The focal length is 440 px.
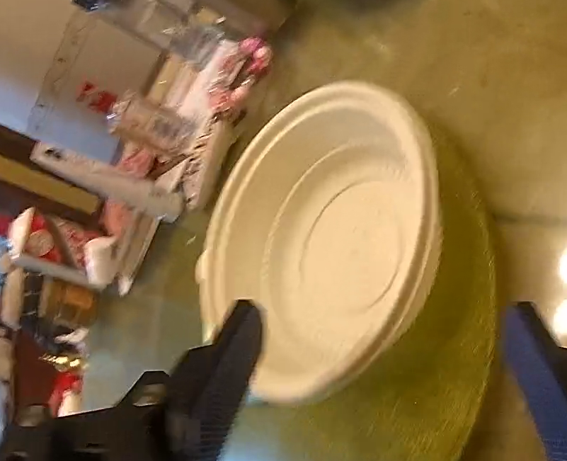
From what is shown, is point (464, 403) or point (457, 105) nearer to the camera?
point (464, 403)

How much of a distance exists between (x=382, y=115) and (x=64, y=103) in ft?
6.611

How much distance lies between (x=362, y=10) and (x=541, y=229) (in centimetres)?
23.4

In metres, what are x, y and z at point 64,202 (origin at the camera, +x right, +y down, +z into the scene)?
(-0.922, -0.095, 1.654)

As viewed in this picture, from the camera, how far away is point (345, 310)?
22.3 centimetres

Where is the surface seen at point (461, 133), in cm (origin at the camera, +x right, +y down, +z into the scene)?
(9.7, -5.3, 22.2)

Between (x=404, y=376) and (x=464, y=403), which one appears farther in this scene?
(x=404, y=376)

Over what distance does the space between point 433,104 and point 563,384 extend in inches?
8.16

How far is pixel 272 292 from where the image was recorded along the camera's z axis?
25.3cm

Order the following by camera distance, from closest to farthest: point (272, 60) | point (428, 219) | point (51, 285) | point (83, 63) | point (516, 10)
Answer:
point (428, 219) → point (516, 10) → point (272, 60) → point (51, 285) → point (83, 63)

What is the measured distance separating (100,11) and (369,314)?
487 mm

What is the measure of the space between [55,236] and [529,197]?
0.559 m

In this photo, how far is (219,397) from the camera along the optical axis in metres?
0.095

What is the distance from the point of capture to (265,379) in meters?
0.187

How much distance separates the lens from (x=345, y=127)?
21.1 centimetres

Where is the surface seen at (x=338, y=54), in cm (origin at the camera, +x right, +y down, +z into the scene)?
(3.9, -13.9, 32.4)

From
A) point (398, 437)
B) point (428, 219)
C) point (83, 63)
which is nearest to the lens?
point (428, 219)

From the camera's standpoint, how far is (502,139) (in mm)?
200

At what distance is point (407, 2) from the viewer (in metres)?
0.281

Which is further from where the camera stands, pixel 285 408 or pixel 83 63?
pixel 83 63

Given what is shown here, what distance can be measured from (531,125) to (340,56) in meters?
0.178

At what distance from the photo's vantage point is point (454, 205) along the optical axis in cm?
19.6

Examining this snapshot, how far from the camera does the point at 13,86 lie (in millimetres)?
1672
